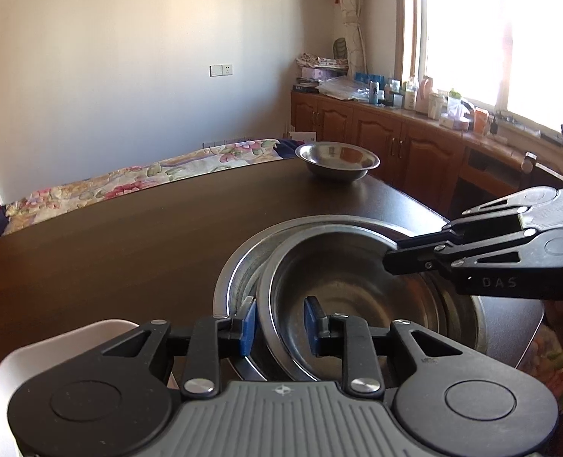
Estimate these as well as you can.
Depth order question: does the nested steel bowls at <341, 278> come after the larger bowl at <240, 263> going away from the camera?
Yep.
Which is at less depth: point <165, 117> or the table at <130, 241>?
The table at <130, 241>.
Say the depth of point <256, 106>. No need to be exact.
2.1 m.
